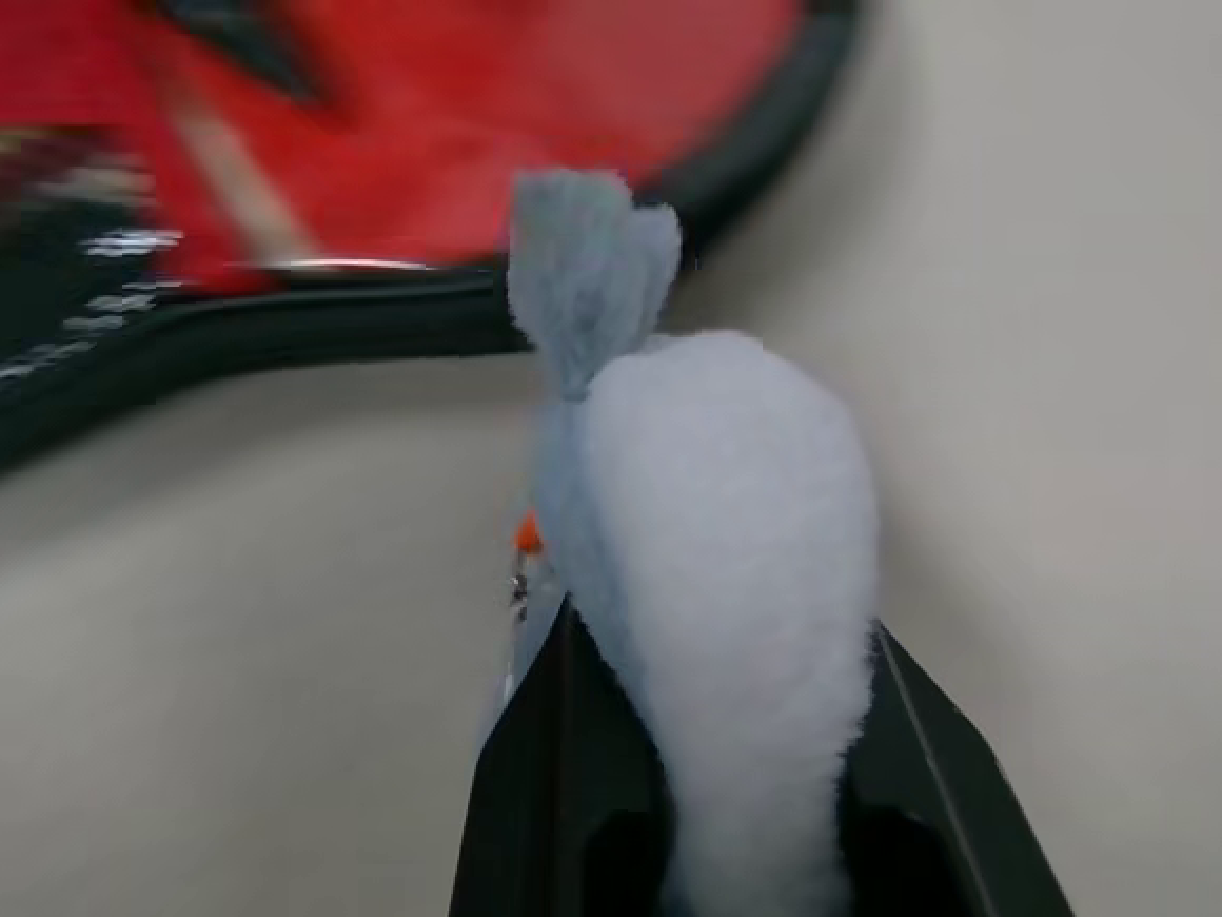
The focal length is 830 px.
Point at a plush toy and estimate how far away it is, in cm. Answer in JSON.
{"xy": [704, 504], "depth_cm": 6.3}
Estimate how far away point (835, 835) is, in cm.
6.2
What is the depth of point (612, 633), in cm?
6.7
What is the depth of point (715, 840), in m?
0.060
